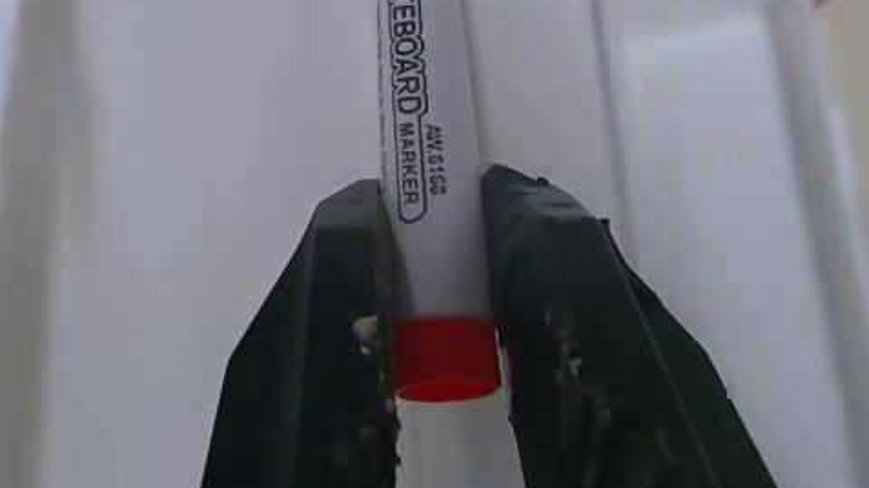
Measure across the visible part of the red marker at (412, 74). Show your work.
Physical size ≈ 1.3 cm
Opposite edges: (379, 77), (468, 71)
Apparent size = √((468 - 379)² + (77 - 71)²) = 89 px
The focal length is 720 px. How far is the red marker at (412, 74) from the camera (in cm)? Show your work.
Distance from the camera = focal length · physical size / apparent size = 720 · 1.3 / 89 = 10.5 cm
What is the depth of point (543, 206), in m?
0.082
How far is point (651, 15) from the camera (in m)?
0.161
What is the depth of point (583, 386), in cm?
6.2
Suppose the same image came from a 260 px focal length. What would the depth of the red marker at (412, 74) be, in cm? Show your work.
Distance from the camera = focal length · physical size / apparent size = 260 · 1.3 / 89 = 3.8 cm
